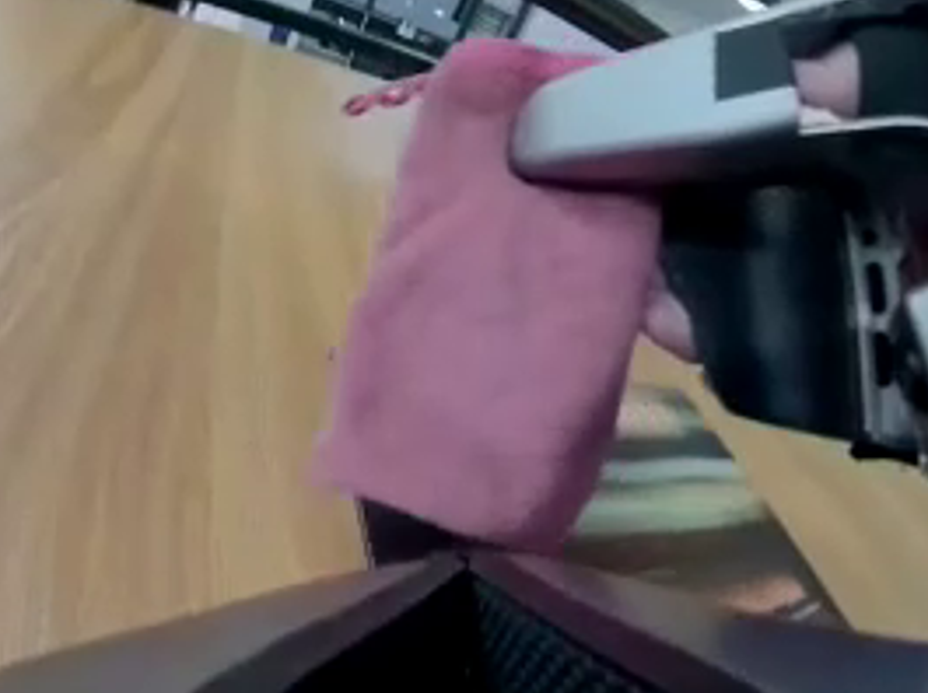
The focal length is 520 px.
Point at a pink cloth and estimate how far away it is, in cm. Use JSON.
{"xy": [495, 323], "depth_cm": 14.1}
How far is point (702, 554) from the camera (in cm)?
20.8
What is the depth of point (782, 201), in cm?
11.7
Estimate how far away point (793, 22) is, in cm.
9.5
